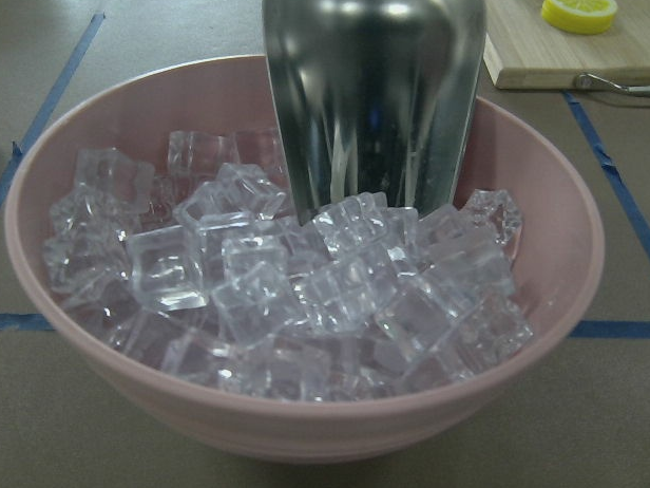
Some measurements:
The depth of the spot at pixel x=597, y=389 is 23.5cm.
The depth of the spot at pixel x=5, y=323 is 24.8cm.
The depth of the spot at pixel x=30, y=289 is 15.1cm.
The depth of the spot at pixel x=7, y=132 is 34.3cm.
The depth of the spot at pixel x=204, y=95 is 23.6cm.
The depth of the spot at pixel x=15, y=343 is 24.1cm.
